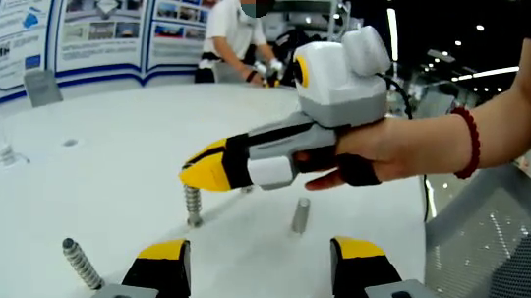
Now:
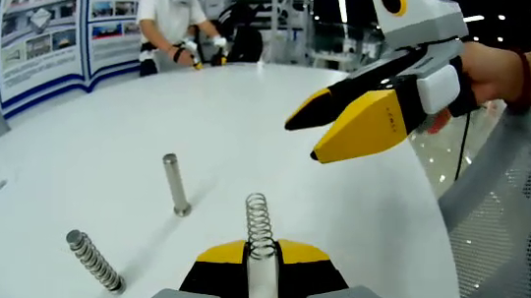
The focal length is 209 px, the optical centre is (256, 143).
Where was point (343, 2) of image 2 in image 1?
[395, 40]
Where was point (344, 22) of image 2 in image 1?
[394, 61]
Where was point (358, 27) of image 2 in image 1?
[407, 67]
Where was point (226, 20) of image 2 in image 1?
[283, 44]
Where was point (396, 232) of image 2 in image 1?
[385, 232]
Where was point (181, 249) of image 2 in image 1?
[244, 210]
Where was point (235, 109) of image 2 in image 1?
hidden
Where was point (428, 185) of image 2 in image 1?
[421, 211]
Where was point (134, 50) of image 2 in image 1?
[192, 55]
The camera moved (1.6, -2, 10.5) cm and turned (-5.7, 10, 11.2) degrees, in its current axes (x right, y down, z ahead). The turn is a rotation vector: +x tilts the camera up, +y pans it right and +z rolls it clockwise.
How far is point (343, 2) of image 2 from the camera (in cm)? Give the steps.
Same point in image 1: (395, 40)
Lens distortion: too large to triangulate
Depth ≈ 387.4 cm
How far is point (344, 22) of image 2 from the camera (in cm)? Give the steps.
Same point in image 1: (394, 61)
Lens distortion: too large to triangulate
Depth ≈ 409.4 cm
